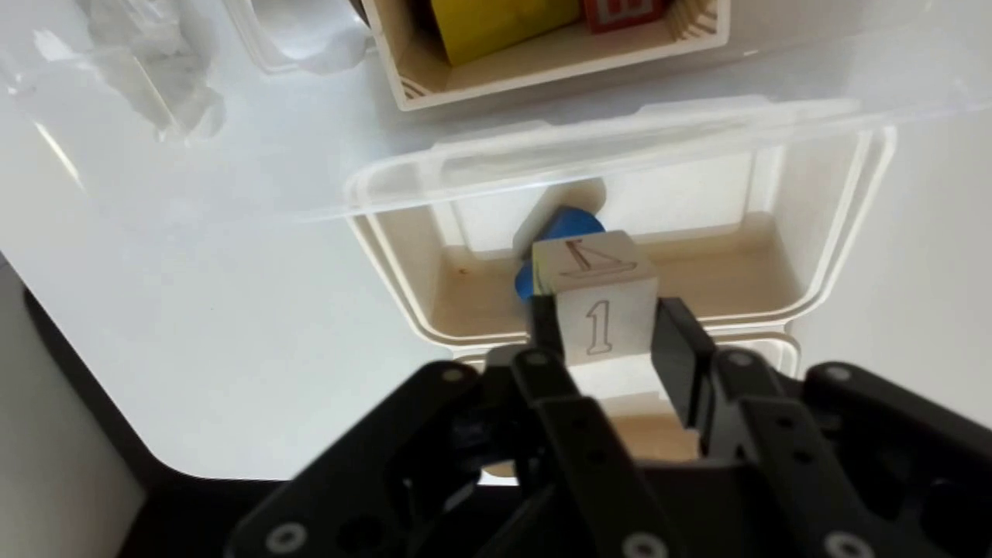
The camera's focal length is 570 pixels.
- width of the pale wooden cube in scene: 29 millimetres.
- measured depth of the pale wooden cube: 163 millimetres.
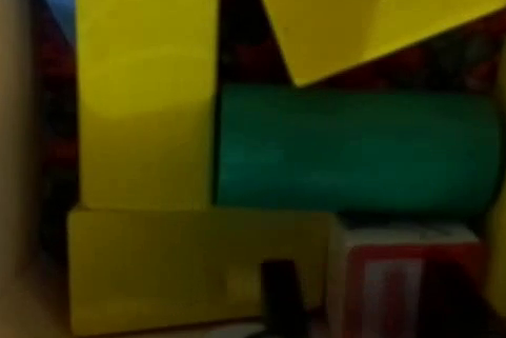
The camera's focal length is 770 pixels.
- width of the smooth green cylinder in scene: 25 millimetres.
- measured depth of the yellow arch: 150 millimetres.
